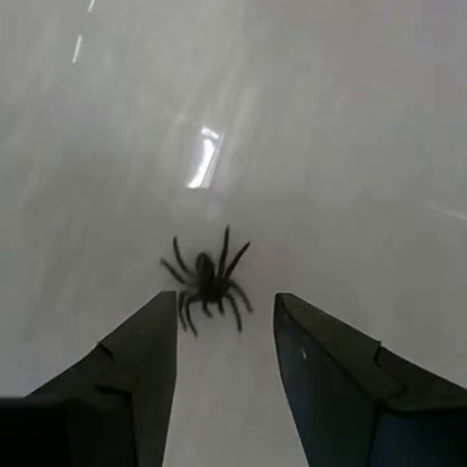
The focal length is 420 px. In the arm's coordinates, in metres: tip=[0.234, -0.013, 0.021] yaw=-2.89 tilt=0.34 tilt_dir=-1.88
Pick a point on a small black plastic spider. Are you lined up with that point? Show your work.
Small black plastic spider: pixel (209, 284)
Spot straight below the gripper: (206, 292)
Gap right in the picture ≈ 0.001 m
Gap up in the picture ≈ 0.002 m
Picture right, in the arm's axes = (cos(yaw), sin(yaw)) = (cos(-2.89), sin(-2.89)) = (-0.969, -0.249)
Picture up, in the arm's axes = (-sin(yaw), cos(yaw)) = (0.249, -0.969)
Move = gap right × picture right + gap up × picture up = 0.001 × (-0.969, -0.249) + 0.002 × (0.249, -0.969) = (0.000, -0.002) m
Goal = tip + move = (0.234, -0.013) + (0.000, -0.002) = (0.234, -0.015) m
Length of the move = √(0.000² + (-0.002)²) = 0.002 m
Lined up (within 0.02 m)? 0.002 < 0.02, so yes
